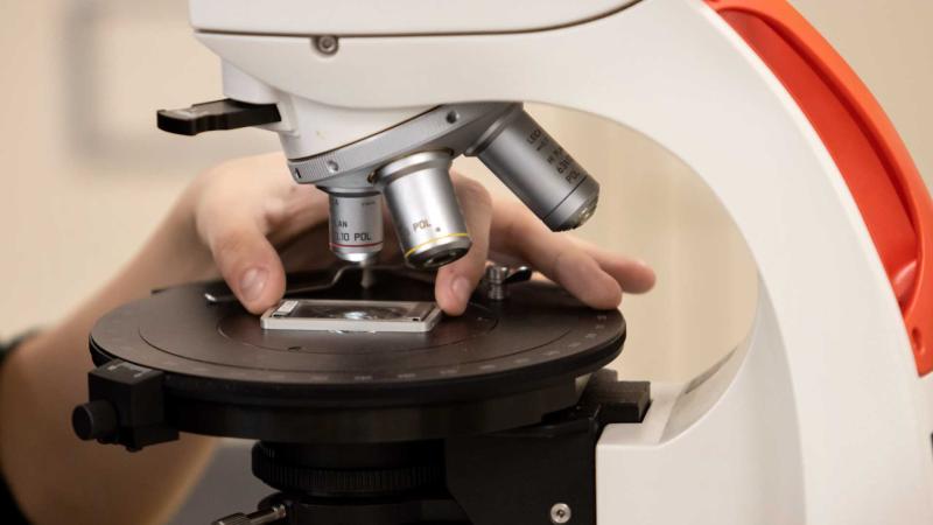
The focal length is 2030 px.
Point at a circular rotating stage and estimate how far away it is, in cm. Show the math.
Position in the image: (362, 368)
Endpoints: (100, 363), (618, 349)
Span in pixels = √((618 - 100)² + (363 - 349)²) = 518 px
True span ≈ 16.5 cm
Distance = focal length × true span / span in pixels = 2030 × 16.5 / 518 = 64.7 cm
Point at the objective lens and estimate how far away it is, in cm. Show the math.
Position in the image: (538, 170)
Endpoints: (490, 126), (588, 218)
Span in pixels = √((588 - 490)² + (218 - 126)²) = 134 px
True span ≈ 4.4 cm
Distance = focal length × true span / span in pixels = 2030 × 4.4 / 134 = 66.7 cm
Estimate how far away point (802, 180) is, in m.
0.63
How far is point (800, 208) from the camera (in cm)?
63.5
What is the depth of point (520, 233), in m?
0.79
